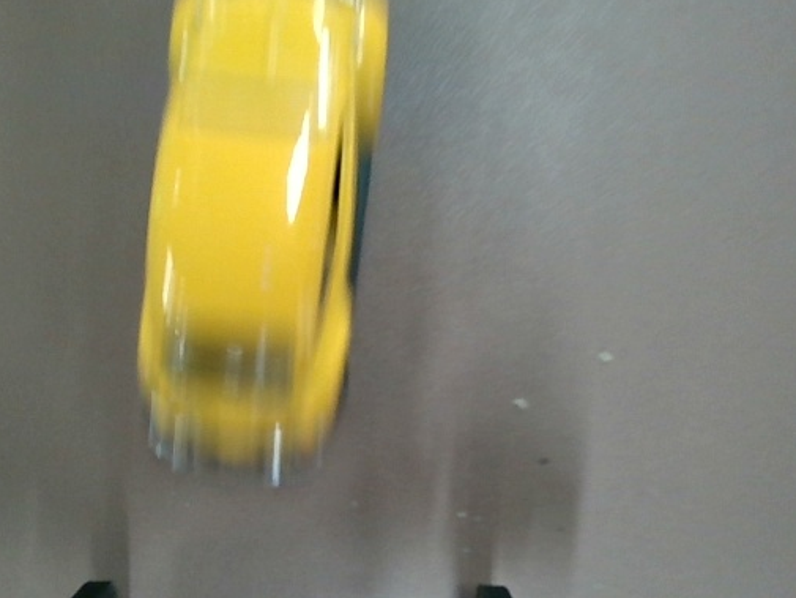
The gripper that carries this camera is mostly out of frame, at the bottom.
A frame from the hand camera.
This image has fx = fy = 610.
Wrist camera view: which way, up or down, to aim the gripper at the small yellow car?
Up
